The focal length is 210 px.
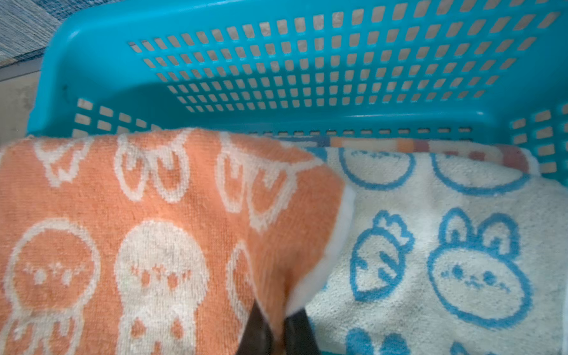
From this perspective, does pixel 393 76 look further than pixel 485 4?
Yes

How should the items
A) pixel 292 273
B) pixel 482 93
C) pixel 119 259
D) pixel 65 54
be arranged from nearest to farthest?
pixel 292 273 → pixel 119 259 → pixel 65 54 → pixel 482 93

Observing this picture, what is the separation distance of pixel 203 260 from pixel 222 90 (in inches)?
5.20

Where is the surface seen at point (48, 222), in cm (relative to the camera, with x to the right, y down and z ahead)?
(-12.3, 2.2, 10.8)

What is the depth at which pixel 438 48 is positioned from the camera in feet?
0.433

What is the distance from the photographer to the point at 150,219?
10.2cm

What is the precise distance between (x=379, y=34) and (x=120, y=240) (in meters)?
0.176

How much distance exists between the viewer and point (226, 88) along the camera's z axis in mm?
176

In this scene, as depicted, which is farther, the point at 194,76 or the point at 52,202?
the point at 194,76

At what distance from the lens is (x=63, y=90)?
0.138m

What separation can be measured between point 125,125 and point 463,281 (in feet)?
0.869

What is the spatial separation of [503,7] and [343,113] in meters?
0.105

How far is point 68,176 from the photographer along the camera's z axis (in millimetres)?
106

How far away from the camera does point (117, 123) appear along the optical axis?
6.64 inches

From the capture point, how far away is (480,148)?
155 millimetres

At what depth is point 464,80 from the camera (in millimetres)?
153

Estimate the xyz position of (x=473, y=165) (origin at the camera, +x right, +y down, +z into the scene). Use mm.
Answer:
(119, -7, 140)

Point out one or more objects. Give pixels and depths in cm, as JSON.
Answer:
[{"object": "teal-white rabbit towel", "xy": [454, 249], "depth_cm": 14.0}]
